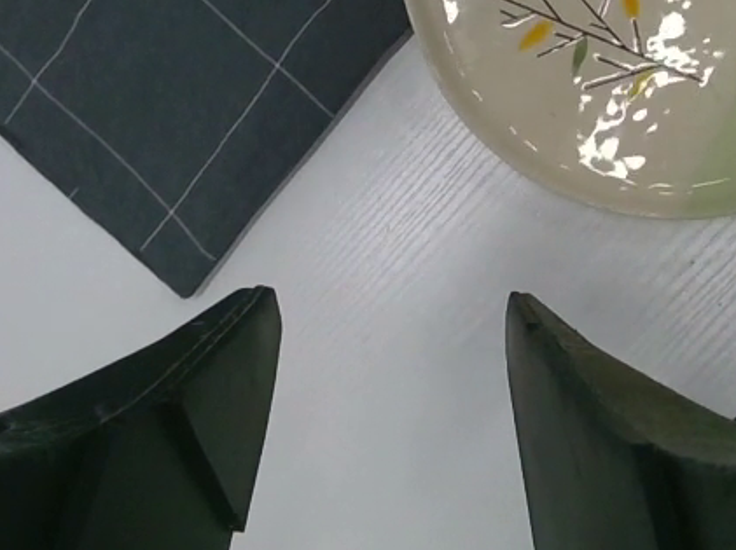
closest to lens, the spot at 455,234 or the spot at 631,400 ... the spot at 631,400
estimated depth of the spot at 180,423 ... 9cm
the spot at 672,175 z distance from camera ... 26cm
